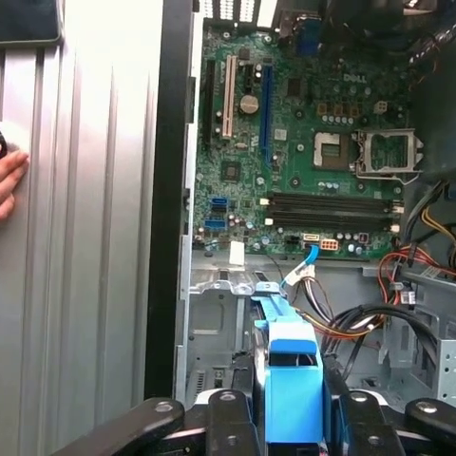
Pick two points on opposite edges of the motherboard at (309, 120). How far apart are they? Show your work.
True size ≈ 23.3 cm
Edge pixels: (301, 252), (314, 44)
Apparent size = √((314 − 301)² + (252 − 44)²) = 208 px
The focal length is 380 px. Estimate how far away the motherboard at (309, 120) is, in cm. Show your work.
Distance = focal length × true size ÷ apparent size = 380 × 23.3 ÷ 208 = 42.6 cm
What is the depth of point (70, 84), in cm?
41.4
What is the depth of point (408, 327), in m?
0.396
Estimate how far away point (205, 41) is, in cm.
41.1
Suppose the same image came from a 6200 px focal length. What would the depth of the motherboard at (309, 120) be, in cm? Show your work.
Distance = focal length × true size ÷ apparent size = 6200 × 23.3 ÷ 208 = 694.5 cm
